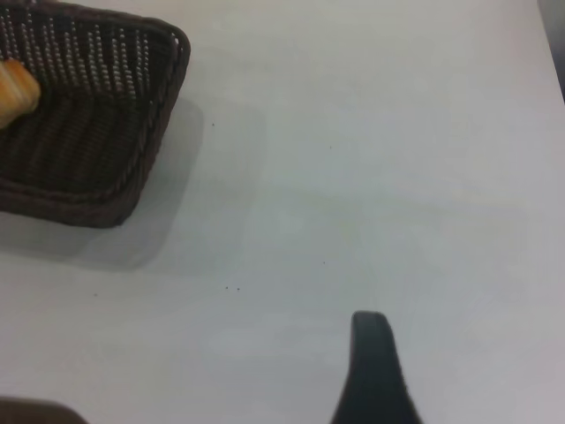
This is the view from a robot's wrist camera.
Q1. Along the viewing direction, how far away is the point at 351,43 in centimeters?
A1. 61.5 cm.

Q2. Depth ordering question: the point at 127,131 in front of the point at 426,347 relative to the camera?
A2. No.

Q3. What's the camera's distance to the point at 180,246 in centimeters?
A3. 47.4 cm.

Q4. What's the range from the camera to the point at 175,133 in centimeters?
A4. 53.7 cm.

Q5. For this image, determine the depth of the point at 196,164. Report lengths in centimeters.
A5. 51.9 cm.

